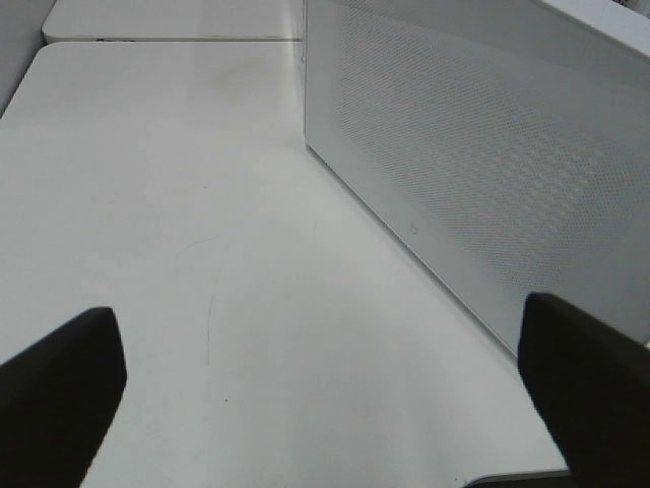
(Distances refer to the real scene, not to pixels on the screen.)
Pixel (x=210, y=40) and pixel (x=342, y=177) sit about 330 millimetres from each other.
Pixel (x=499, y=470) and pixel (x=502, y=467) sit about 3 millimetres from each other.
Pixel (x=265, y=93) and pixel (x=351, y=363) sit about 364 millimetres from each other.
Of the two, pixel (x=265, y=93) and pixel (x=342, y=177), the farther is pixel (x=265, y=93).
